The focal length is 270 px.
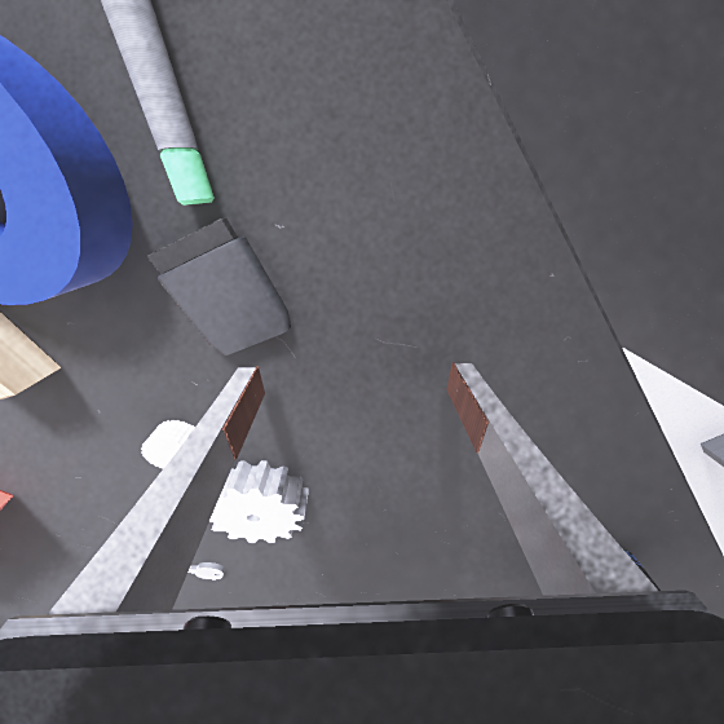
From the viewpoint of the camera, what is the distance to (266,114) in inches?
2.82

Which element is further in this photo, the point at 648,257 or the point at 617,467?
the point at 648,257

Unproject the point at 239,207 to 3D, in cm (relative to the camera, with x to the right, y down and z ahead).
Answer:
(-3.7, -4.7, 8.3)

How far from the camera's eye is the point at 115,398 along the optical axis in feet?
0.397

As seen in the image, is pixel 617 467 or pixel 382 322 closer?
pixel 382 322

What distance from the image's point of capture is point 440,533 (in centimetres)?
19.0

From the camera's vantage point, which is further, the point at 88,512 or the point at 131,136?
the point at 88,512

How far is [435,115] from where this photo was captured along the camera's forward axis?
7.2 cm

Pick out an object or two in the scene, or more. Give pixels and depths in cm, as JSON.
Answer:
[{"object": "key", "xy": [207, 570], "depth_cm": 20.6}, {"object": "cap", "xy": [166, 442], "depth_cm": 12.1}, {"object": "plug", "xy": [221, 287], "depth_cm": 8.8}, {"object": "gear", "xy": [260, 500], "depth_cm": 13.7}]

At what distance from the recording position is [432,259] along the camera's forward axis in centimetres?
9.2

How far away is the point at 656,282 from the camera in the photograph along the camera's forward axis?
24.23 inches

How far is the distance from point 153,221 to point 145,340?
0.046m

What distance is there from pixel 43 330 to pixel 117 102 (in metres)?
0.086

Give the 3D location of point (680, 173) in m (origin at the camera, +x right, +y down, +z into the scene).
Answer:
(0.485, -0.286, 0.411)

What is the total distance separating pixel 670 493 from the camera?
0.557 feet

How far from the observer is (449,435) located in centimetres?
13.8

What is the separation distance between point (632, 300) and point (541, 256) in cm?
94.8

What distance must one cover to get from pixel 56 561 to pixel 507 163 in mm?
361
